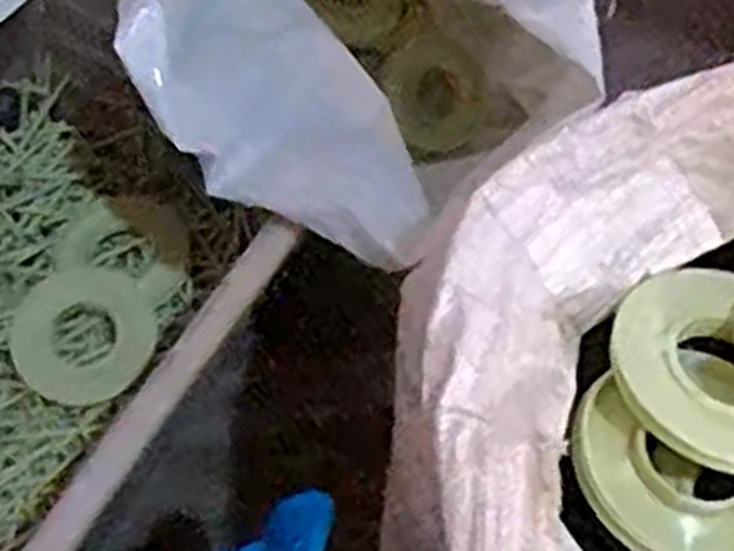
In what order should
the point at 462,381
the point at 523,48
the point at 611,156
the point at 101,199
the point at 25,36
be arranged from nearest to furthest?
the point at 462,381 < the point at 611,156 < the point at 25,36 < the point at 101,199 < the point at 523,48

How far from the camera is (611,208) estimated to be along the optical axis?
665 millimetres

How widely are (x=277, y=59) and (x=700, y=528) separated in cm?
44.9

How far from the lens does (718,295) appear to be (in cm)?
68.4

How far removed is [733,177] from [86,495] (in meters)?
0.440

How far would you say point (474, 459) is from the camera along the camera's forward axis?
1.806ft

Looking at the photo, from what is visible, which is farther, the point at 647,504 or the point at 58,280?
the point at 58,280

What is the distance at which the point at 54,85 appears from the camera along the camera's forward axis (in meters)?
1.059

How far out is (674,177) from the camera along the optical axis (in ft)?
2.182

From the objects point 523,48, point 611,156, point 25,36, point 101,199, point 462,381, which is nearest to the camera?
point 462,381

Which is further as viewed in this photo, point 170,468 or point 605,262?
point 170,468

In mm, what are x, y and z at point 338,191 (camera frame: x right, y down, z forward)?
(-24, -69, 862)

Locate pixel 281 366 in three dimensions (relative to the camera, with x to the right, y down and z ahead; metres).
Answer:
(-0.086, 0.090, 1.061)

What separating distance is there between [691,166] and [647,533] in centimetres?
21.7

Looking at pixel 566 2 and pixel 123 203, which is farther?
pixel 123 203

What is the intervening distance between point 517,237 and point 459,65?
1.922 ft

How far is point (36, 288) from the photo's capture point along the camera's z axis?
100.5 cm

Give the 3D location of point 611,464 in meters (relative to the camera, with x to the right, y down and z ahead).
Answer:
(0.143, 0.110, 0.663)

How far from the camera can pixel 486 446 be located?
55.8cm

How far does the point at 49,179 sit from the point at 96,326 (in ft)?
0.623

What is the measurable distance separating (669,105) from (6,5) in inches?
23.26

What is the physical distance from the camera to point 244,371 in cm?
105.1

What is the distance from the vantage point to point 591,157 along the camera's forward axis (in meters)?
0.635
